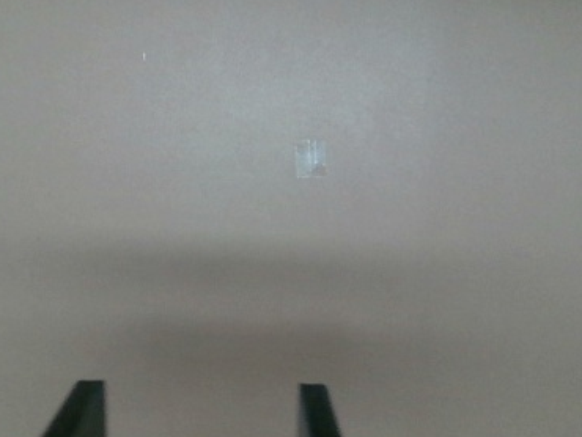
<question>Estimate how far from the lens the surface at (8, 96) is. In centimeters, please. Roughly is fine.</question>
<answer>48 cm.</answer>
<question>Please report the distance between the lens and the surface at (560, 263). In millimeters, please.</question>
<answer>507 mm.</answer>
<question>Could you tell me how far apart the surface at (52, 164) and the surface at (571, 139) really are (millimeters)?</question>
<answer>419 mm.</answer>
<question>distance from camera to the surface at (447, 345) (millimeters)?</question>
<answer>510 mm.</answer>
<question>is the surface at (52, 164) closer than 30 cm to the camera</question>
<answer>No.</answer>
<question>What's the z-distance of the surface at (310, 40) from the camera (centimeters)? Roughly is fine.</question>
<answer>49 cm.</answer>
